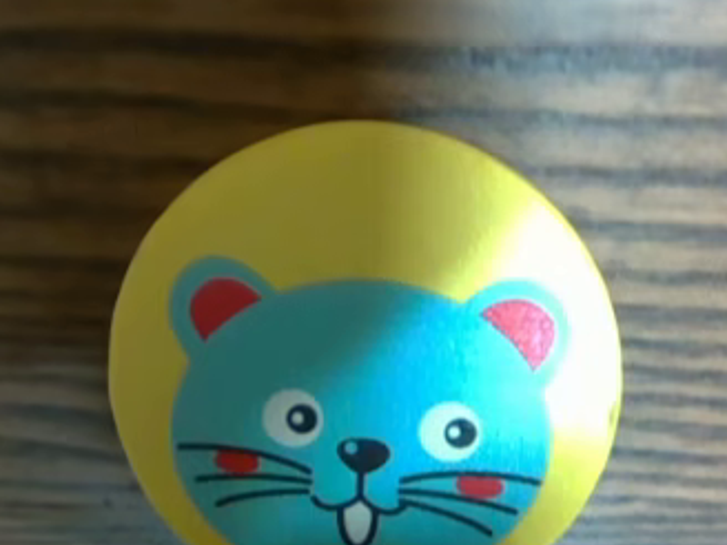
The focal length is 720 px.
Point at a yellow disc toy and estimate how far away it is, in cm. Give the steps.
Position in the image: (366, 348)
Opposite edges: (111, 336), (618, 391)
Size in pixels = √((618 − 111)² + (391 − 336)²) = 510 px
Real size ≈ 4.8 cm
Depth = focal length × real size ÷ size in pixels = 720 × 4.8 ÷ 510 = 6.8 cm
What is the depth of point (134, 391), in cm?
6.9
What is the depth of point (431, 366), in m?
0.07
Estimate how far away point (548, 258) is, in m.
0.06
